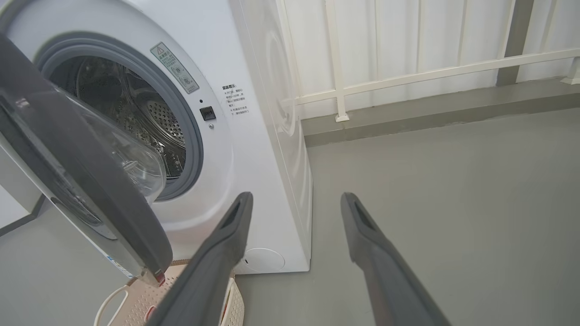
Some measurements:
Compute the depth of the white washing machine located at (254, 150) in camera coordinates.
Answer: 14.3 inches
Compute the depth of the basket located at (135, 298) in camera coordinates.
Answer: 19.3 inches
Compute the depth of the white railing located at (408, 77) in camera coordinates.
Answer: 38.9 inches
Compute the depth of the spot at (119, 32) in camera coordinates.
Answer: 11.9 inches
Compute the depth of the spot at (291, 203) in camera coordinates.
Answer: 17.1 inches
